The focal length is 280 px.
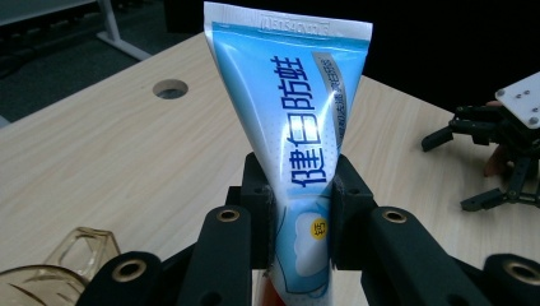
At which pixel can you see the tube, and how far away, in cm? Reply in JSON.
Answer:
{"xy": [289, 115], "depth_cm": 8.7}

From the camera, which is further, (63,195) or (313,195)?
(63,195)

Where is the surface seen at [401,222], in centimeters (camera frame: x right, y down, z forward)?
(3.3, 1.7, 6.9)

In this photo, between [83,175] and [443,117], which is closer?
[83,175]

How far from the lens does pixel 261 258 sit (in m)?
0.08

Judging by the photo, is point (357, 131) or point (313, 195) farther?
point (357, 131)

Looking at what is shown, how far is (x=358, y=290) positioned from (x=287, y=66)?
0.762ft

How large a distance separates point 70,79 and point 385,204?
1.68 metres

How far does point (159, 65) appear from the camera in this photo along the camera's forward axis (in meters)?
0.44

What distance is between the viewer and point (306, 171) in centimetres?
8.5

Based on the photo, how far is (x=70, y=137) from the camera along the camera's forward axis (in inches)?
12.58

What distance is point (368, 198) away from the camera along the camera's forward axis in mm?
77

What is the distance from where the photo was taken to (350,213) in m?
0.08

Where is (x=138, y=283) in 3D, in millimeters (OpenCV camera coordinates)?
(-25, 25, 52)

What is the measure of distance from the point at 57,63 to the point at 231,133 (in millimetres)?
1672

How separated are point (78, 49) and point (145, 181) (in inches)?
70.50

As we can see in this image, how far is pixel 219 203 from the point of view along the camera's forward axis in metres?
0.29

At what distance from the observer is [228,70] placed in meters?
0.09
